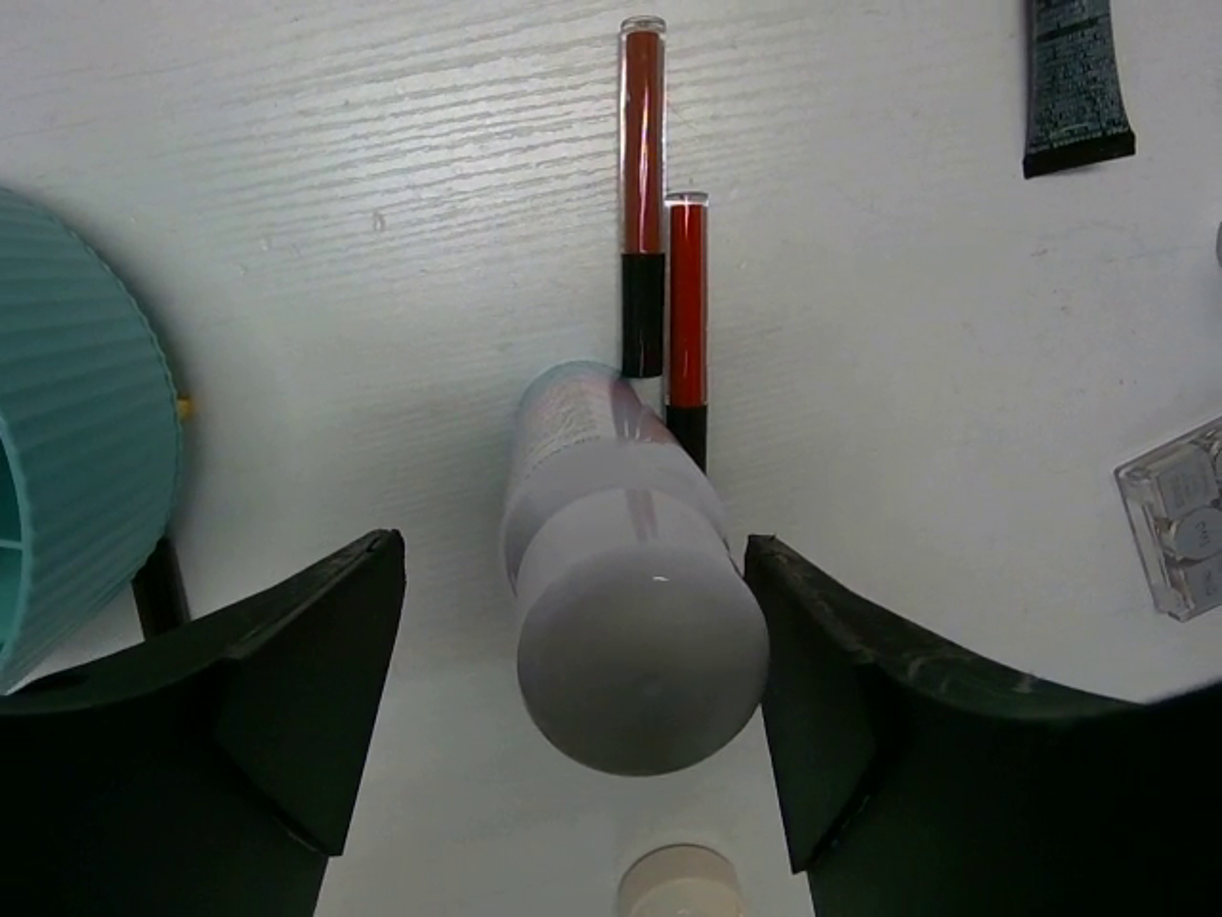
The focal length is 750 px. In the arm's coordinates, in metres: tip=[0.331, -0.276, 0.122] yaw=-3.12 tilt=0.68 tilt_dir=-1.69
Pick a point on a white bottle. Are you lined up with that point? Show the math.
White bottle: at (642, 639)
Where the gripper would land, going straight down: (569, 550)
Error right in the picture ≈ 0.006 m
Error up in the picture ≈ 0.004 m
Picture right, in the arm's axes = (cos(yaw), sin(yaw)) = (cos(-3.12), sin(-3.12)) = (-1.000, -0.022)
Picture up, in the arm's axes = (-sin(yaw), cos(yaw)) = (0.022, -1.000)
Move = error right × picture right + error up × picture up = 0.006 × (-1.000, -0.022) + 0.004 × (0.022, -1.000) = (-0.006, -0.004) m
Target = tip + move = (0.331, -0.276) + (-0.006, -0.004) = (0.325, -0.280) m
Length of the move = √((-0.006)² + (-0.004)²) = 0.007 m
Lined up (within 0.02 m)? 0.007 < 0.02, so yes
